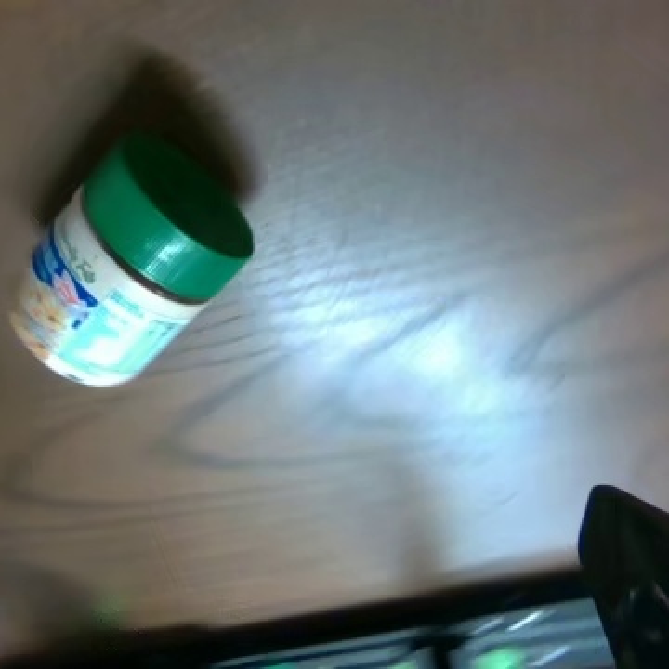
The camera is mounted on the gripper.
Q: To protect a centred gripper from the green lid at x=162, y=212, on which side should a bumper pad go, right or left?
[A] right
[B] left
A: B
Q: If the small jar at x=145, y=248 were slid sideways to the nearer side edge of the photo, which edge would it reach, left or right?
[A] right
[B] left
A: B
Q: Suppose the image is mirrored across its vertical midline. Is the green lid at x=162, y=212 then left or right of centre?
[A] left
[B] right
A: B
